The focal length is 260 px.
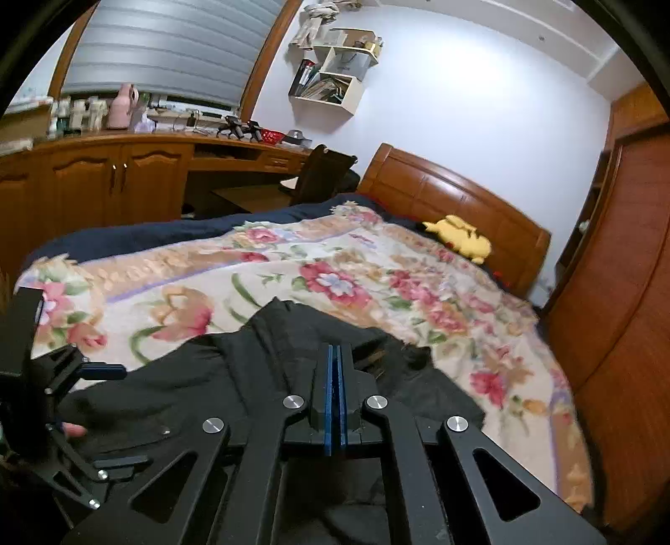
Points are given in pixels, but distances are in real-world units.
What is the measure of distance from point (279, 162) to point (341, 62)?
1033 millimetres

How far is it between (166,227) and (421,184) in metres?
1.688

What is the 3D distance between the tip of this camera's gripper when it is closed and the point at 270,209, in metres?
1.415

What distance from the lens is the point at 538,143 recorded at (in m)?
1.304

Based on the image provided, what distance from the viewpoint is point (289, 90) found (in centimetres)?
175.7

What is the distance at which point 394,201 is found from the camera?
6.098 feet

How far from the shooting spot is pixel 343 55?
1.545 meters

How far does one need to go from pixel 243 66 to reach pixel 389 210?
1.539m

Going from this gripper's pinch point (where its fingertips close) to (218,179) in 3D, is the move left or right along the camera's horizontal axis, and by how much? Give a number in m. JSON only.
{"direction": "left", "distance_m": 0.699}

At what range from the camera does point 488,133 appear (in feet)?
4.843

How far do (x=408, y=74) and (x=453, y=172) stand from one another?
920 millimetres

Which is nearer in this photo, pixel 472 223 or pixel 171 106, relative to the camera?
pixel 171 106

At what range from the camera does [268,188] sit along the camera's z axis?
1.737 m

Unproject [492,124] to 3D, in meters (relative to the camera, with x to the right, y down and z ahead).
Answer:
(1.187, -1.159, 1.437)

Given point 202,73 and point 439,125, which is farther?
point 439,125

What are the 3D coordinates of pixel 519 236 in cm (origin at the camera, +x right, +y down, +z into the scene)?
(135.4, -31.4, 153.6)

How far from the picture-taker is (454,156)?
5.429 feet

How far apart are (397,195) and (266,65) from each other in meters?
1.440

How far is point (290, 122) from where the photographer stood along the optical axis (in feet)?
6.646

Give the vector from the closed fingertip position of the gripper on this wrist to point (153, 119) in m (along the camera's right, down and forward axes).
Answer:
(-0.935, -0.864, 0.786)

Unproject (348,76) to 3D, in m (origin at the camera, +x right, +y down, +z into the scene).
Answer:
(0.113, -1.565, 1.571)

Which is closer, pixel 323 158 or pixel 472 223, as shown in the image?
pixel 323 158

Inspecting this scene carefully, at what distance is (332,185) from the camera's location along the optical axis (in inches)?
64.72

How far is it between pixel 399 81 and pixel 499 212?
1.297 metres
